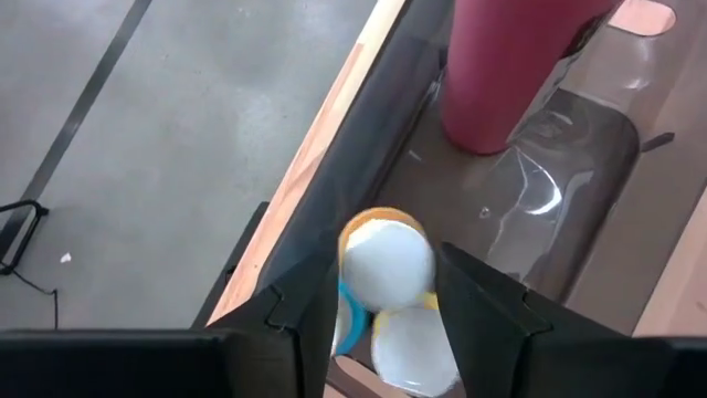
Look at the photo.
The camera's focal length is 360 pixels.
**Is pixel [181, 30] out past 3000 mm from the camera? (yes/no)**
No

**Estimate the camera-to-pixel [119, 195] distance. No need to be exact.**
1240 mm

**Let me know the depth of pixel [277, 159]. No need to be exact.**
1143 mm

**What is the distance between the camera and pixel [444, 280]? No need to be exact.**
94 mm

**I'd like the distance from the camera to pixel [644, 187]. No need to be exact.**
195 mm

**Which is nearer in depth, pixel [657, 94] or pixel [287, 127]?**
Pixel [657, 94]

